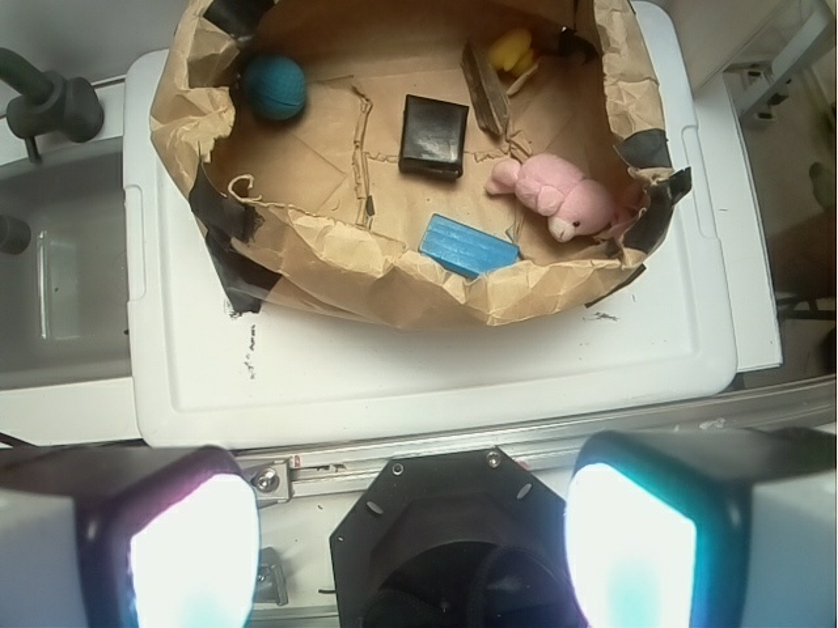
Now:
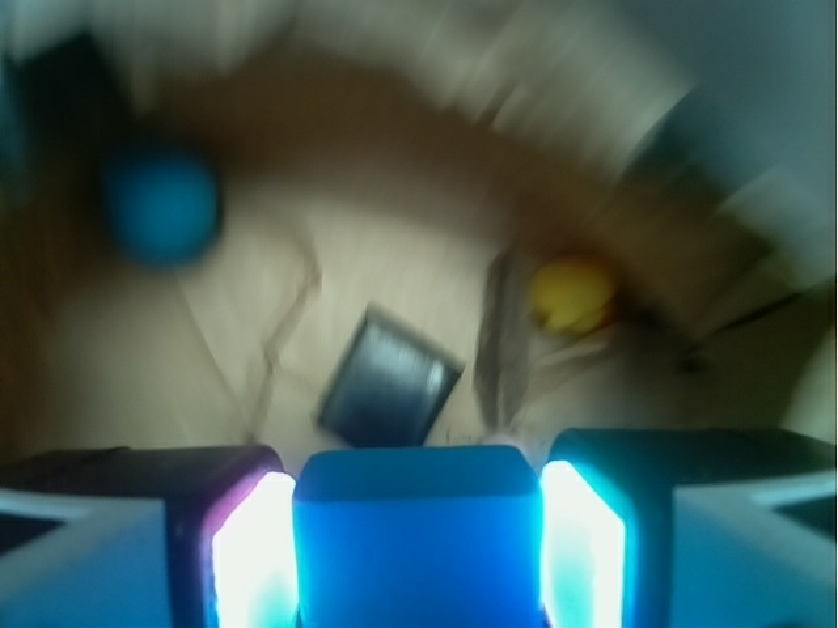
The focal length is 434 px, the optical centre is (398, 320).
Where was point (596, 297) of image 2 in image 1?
[524, 44]
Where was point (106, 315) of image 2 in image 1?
[264, 168]
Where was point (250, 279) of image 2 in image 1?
[334, 118]
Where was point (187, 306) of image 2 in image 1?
[306, 145]
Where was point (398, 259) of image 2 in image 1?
[410, 76]
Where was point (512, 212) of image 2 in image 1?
[461, 21]
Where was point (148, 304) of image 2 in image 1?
[285, 152]
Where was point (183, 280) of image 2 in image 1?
[298, 133]
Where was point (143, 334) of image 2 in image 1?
[289, 169]
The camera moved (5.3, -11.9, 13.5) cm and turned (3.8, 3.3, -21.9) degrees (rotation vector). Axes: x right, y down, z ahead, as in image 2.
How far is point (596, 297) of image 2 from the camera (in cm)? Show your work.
Match in image 1: (524, 44)
Lens distortion: too large to triangulate
Depth by eye: about 16.9 cm
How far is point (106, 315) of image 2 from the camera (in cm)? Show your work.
Match in image 1: (264, 168)
Lens distortion: too large to triangulate
Depth by eye: about 17.5 cm
